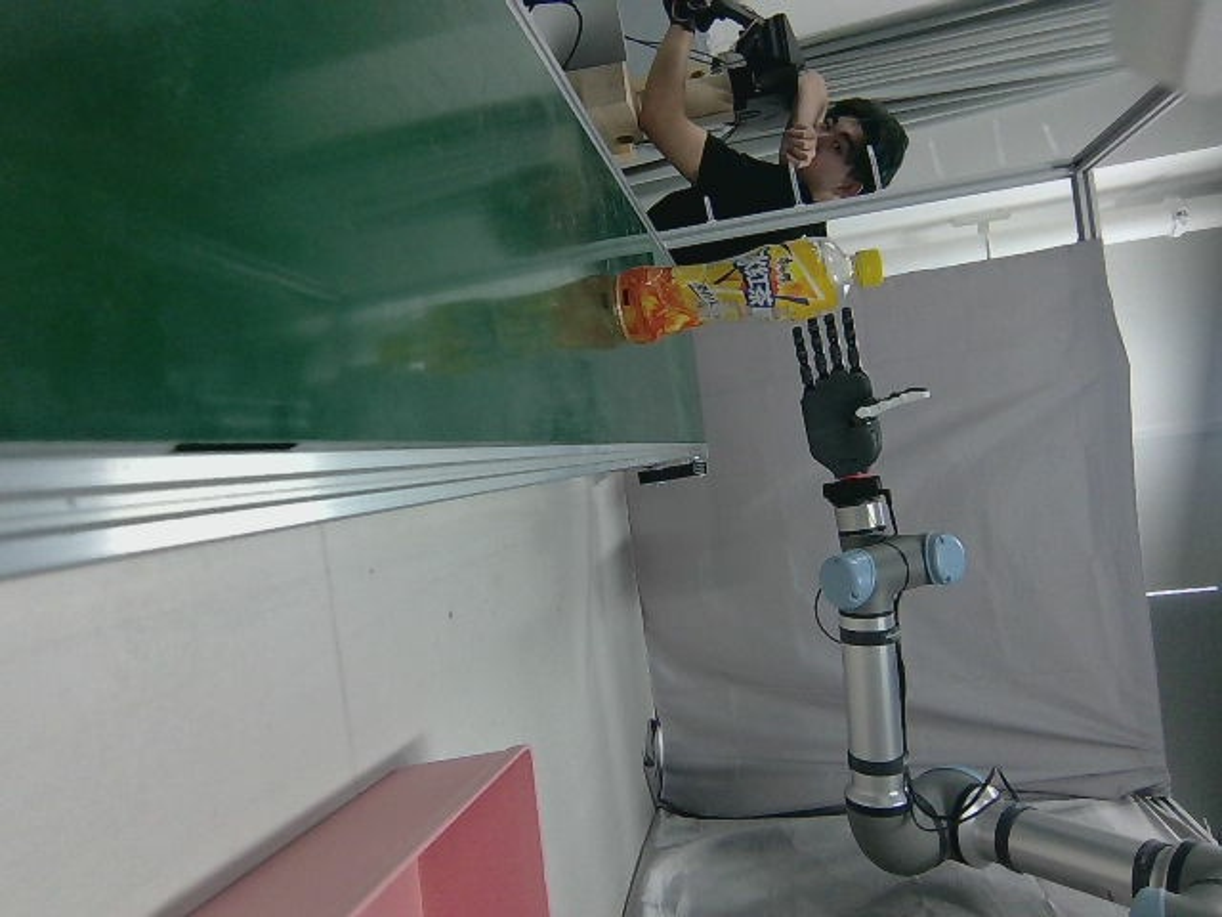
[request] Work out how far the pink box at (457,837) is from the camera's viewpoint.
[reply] I'd estimate 0.68 m.
